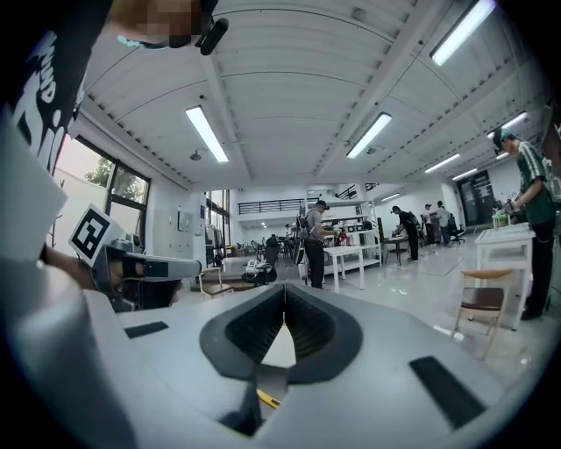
pixel (306, 163) depth value (m):
3.32
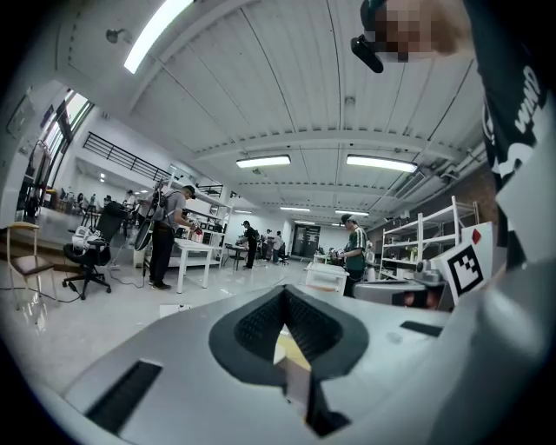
pixel (347, 149) depth value (m):
2.15
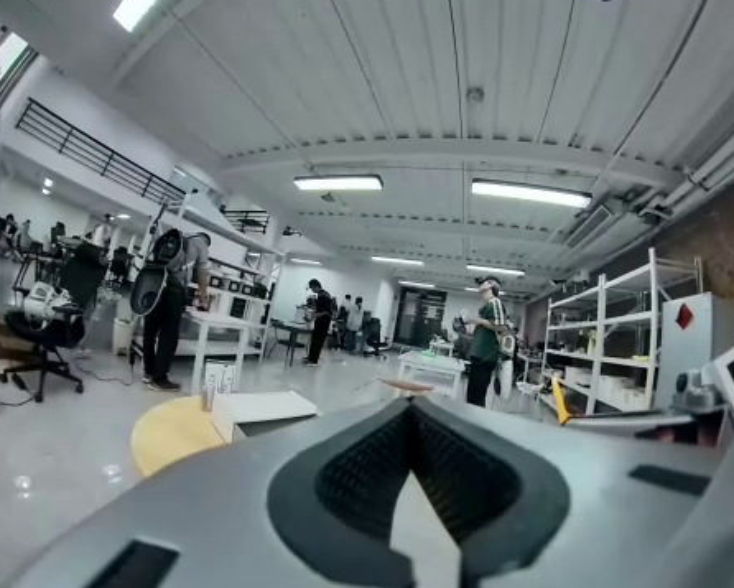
pixel (438, 267) depth value (m):
5.01
